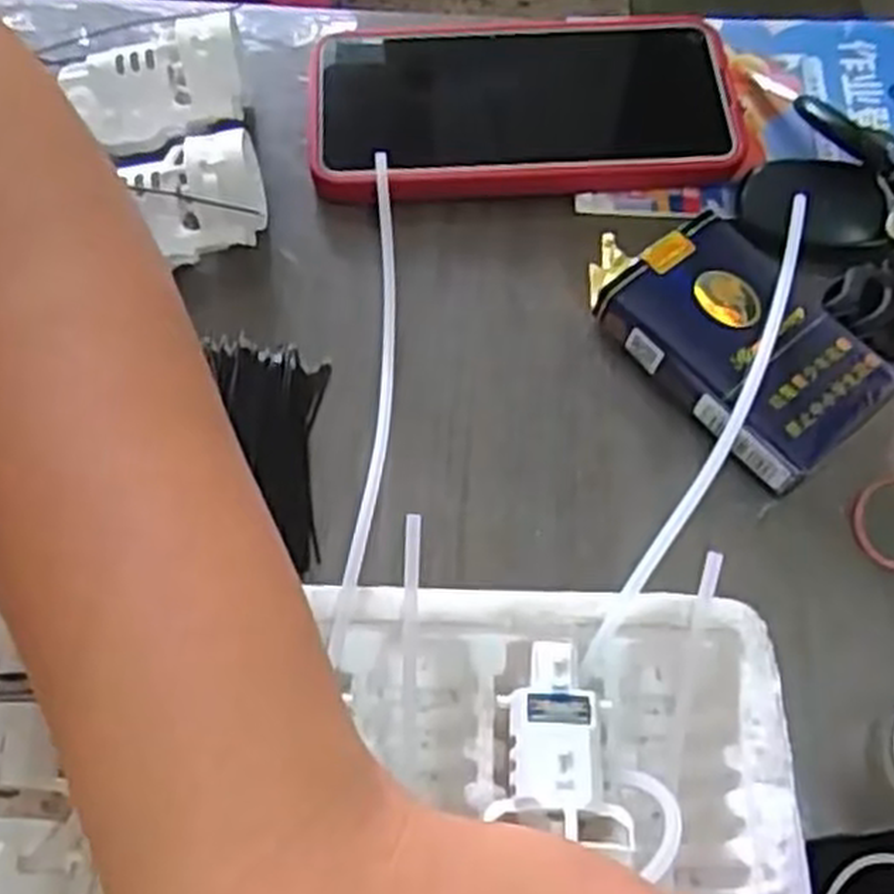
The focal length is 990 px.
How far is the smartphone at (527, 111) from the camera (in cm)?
38.0
